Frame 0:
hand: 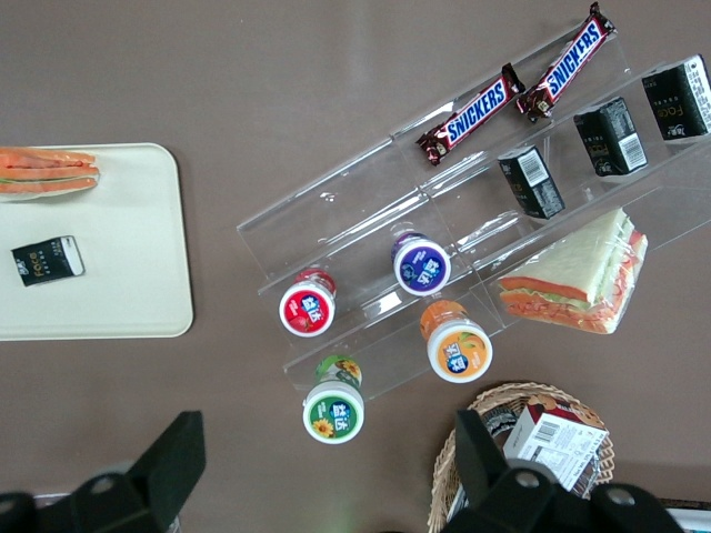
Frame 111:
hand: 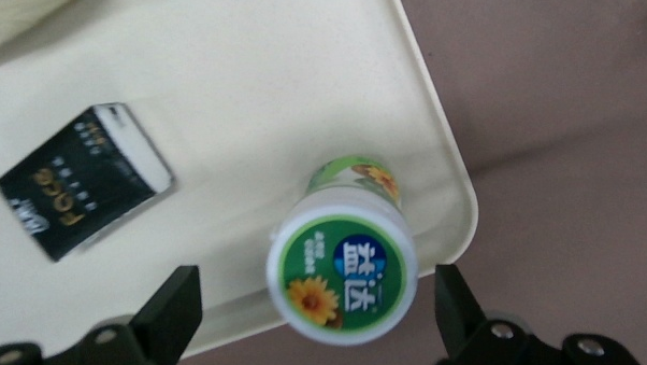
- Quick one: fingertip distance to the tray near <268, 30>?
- 0.126m.
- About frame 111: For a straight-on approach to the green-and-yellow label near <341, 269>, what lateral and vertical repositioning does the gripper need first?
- Right 0.008m, then up 0.004m.
